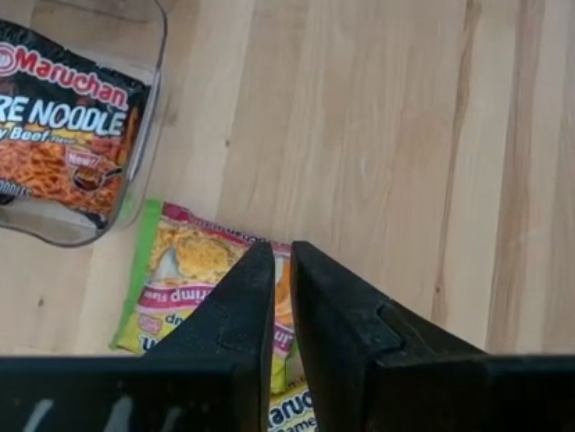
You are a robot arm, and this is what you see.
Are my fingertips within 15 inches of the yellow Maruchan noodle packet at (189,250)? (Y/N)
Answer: Y
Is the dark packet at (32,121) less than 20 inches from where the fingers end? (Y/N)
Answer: Y
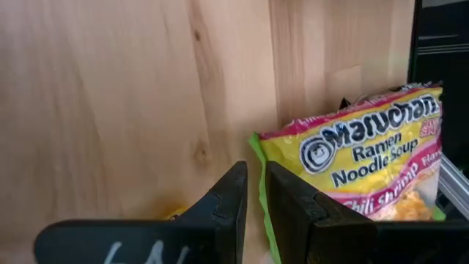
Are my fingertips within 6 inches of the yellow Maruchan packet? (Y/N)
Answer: Y
